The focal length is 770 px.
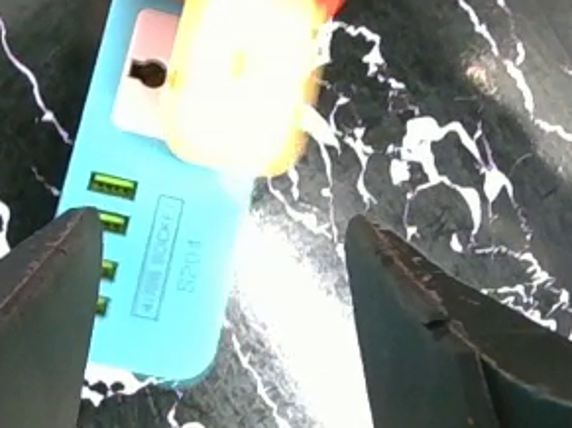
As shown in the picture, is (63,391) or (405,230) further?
(405,230)

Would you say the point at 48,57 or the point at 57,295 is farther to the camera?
the point at 48,57

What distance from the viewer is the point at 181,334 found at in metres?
0.205

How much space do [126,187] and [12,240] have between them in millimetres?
48

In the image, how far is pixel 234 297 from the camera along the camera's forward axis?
0.241 metres

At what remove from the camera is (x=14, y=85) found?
22.2 centimetres

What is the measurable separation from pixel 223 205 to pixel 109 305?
40mm

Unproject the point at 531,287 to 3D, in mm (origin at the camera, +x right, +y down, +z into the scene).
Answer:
(82, 24, 267)

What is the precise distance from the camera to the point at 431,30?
0.842ft

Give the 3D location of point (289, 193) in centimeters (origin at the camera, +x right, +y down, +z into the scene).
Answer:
(0.1, -0.7, 24.5)

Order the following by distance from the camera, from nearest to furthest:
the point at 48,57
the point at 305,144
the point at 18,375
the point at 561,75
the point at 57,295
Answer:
the point at 18,375 → the point at 57,295 → the point at 48,57 → the point at 305,144 → the point at 561,75

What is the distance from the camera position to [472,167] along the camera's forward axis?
0.261 m

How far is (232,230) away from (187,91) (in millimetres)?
53

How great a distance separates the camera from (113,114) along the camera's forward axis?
0.197m

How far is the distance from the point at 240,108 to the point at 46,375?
75 mm

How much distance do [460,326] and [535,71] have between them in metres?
0.193

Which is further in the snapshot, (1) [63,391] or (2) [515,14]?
(2) [515,14]

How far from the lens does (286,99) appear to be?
0.166m

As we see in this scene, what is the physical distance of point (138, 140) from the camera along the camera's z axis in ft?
0.654

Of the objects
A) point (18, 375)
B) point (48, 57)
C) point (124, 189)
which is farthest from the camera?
point (48, 57)

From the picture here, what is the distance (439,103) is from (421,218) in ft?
0.128

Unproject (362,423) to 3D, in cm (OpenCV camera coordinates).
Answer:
(2.4, 6.6, 25.2)

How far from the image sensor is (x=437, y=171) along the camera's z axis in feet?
0.845
